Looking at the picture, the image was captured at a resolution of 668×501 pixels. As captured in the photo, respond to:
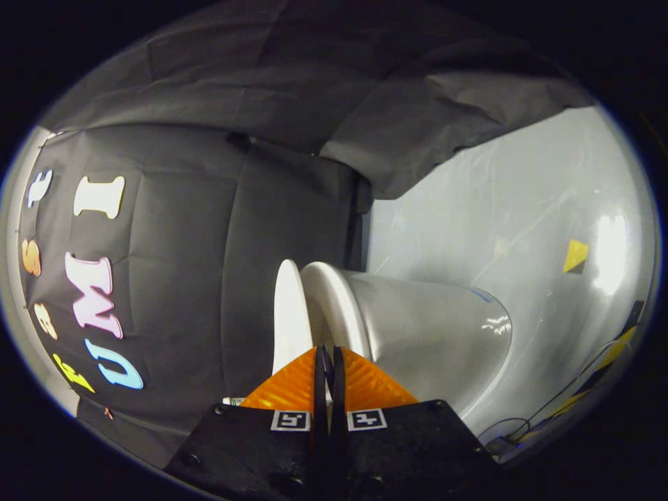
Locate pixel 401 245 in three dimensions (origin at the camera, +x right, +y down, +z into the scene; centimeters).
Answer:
(20.5, -1.9, 67.0)

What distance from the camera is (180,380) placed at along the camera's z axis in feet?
1.985

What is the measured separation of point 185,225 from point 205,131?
38.9 cm

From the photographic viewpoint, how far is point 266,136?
67.3 centimetres

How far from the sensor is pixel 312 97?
0.488 meters

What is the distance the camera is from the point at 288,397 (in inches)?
3.03

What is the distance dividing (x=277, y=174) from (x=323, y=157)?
0.621ft

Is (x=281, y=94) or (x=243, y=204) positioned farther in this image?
(x=243, y=204)

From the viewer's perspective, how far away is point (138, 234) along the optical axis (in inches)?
21.32

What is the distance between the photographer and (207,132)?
1.987 feet

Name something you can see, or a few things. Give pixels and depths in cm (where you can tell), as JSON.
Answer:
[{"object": "white toilet bowl", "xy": [428, 334]}, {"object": "grey glossy floor", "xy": [505, 209], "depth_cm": 33.8}, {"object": "white lid", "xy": [289, 313]}]

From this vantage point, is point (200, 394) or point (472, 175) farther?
point (200, 394)

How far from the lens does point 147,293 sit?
1.839 feet

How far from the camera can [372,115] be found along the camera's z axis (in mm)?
532

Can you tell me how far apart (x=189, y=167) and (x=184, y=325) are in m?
0.611

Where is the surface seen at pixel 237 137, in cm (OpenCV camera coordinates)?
(-32.9, -45.4, 64.8)

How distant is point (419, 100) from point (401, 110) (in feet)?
0.226
